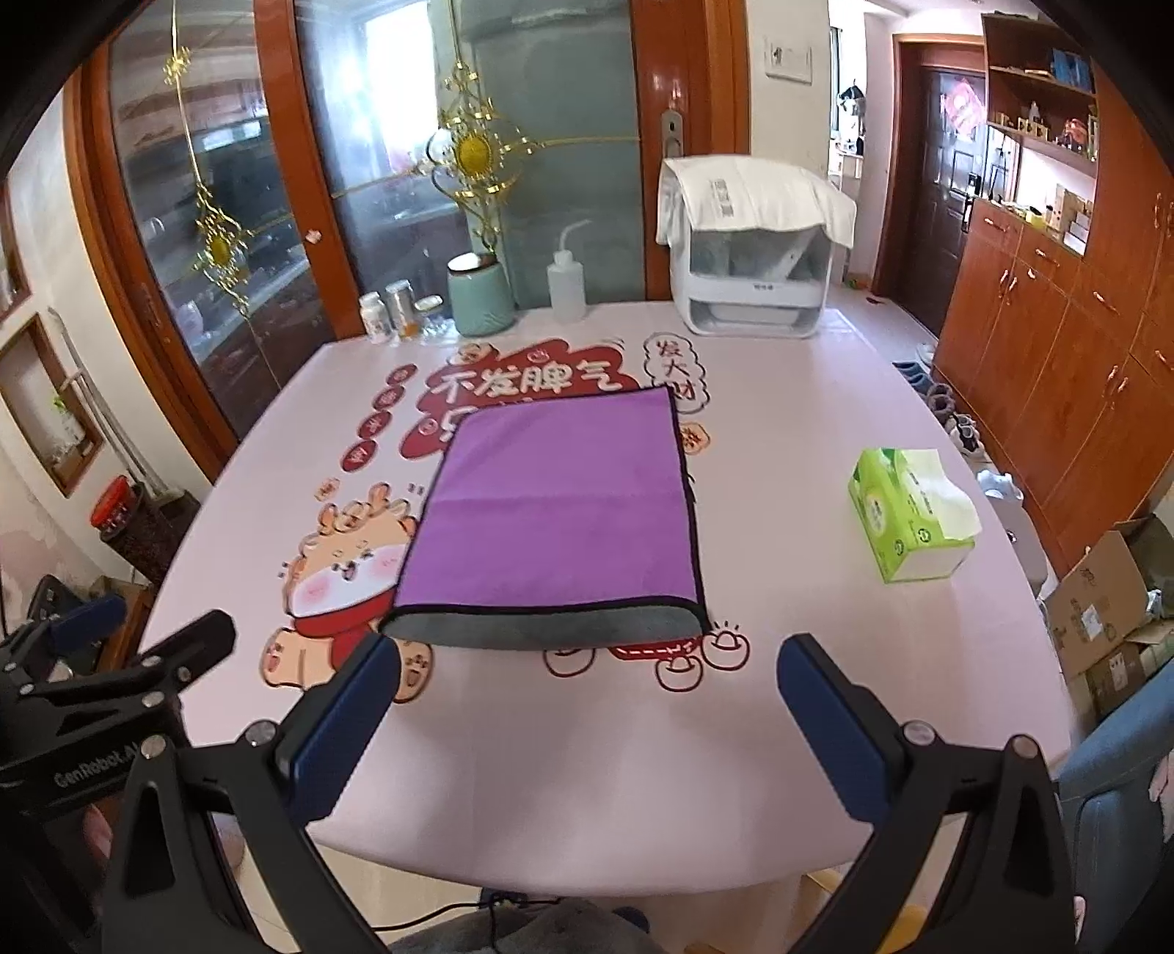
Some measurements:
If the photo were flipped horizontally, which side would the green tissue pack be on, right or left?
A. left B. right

A

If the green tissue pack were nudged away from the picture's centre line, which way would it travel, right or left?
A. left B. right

B

